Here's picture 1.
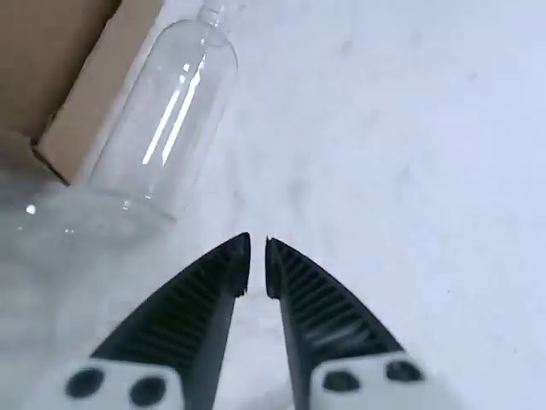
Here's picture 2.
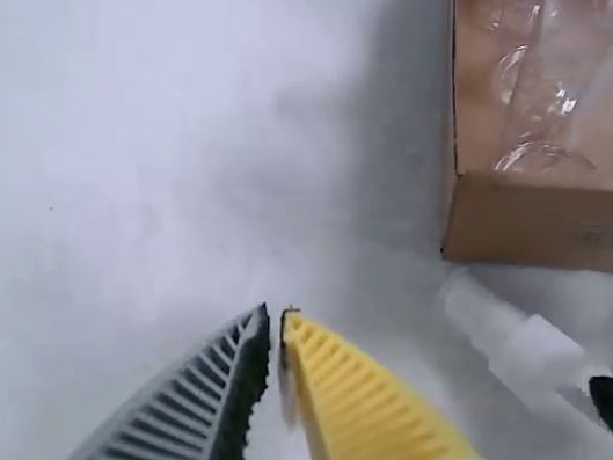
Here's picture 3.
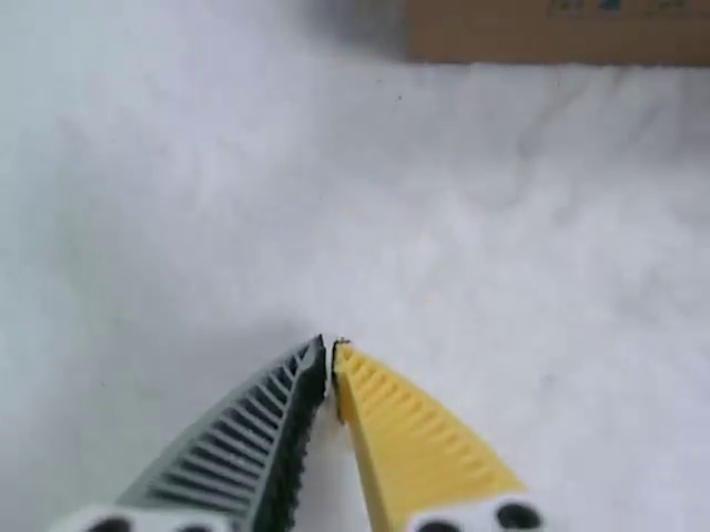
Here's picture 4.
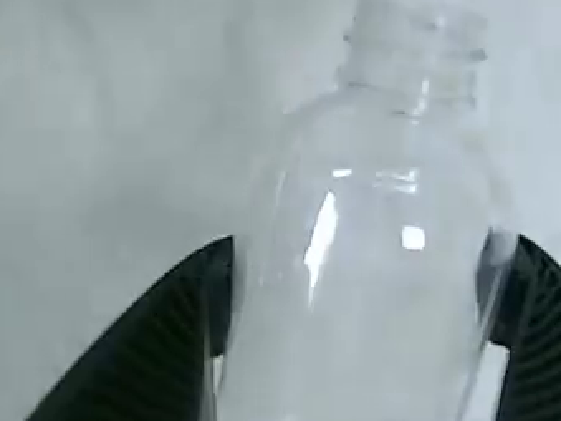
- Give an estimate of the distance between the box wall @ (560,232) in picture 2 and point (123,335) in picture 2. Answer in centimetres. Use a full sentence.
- Measured in 3D, the distance from the box wall @ (560,232) in picture 2 to point (123,335) in picture 2 is 14.1 centimetres.
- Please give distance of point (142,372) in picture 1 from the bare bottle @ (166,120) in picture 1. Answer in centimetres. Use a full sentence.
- From point (142,372) in picture 1 to the bare bottle @ (166,120) in picture 1 it is 15.9 centimetres.
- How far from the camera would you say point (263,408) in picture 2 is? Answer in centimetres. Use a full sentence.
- The distance from the camera to point (263,408) in picture 2 is 16.3 centimetres.
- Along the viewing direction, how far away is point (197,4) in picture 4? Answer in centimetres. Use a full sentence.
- The distance between the camera and point (197,4) in picture 4 comes out to 17.4 centimetres.
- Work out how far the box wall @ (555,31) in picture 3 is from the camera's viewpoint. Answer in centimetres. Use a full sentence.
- Along the camera's viewing axis, the box wall @ (555,31) in picture 3 is 13.2 centimetres out.
